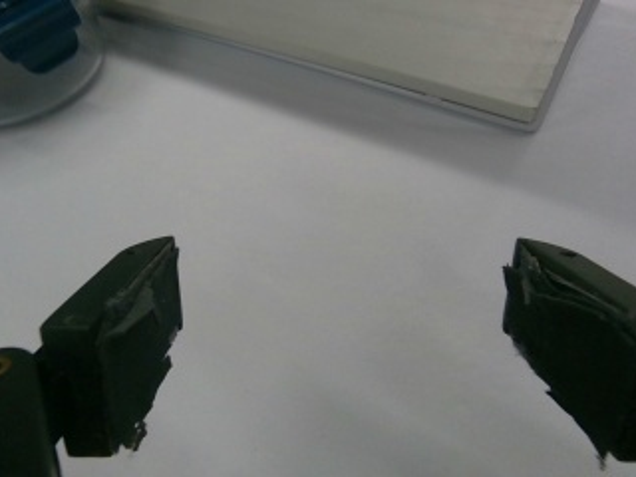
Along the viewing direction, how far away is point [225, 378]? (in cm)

about 17.5cm

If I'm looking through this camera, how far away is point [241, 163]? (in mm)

about 243mm

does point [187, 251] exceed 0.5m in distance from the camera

no

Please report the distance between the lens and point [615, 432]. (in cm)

about 7.0cm

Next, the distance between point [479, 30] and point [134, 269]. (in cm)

about 27.4cm

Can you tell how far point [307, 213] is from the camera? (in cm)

about 22.0cm

